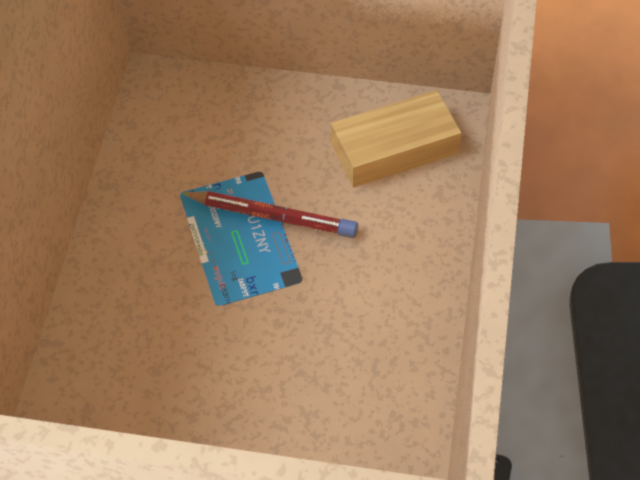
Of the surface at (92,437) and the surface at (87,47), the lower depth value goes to the surface at (92,437).
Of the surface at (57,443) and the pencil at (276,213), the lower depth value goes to the surface at (57,443).
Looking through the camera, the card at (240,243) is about 74.9 cm away.
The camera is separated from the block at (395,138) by 76.6 cm.
